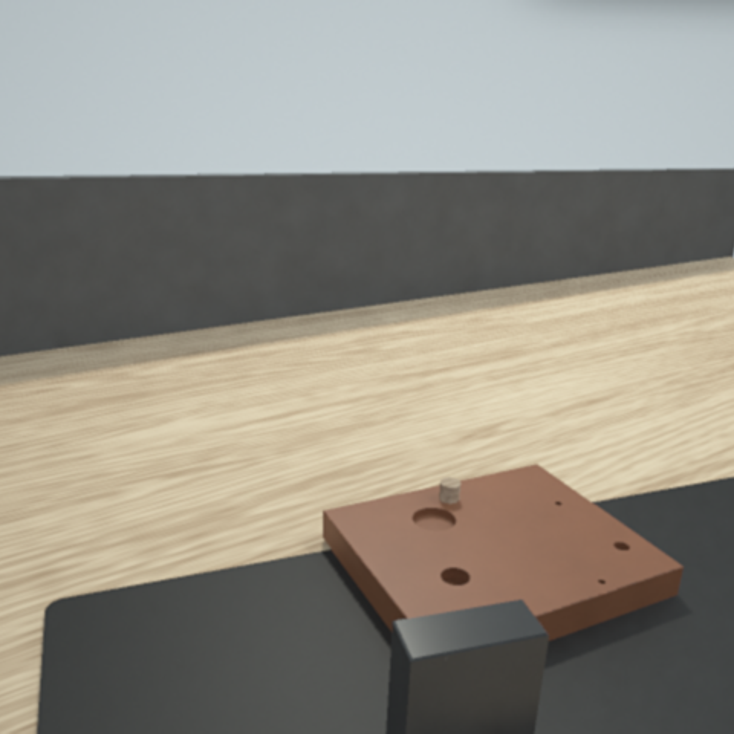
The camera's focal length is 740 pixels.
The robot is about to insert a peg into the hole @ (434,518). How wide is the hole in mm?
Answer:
27
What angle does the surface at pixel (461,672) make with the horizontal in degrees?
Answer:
90
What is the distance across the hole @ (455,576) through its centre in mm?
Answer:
17
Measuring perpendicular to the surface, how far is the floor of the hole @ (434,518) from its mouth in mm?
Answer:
5
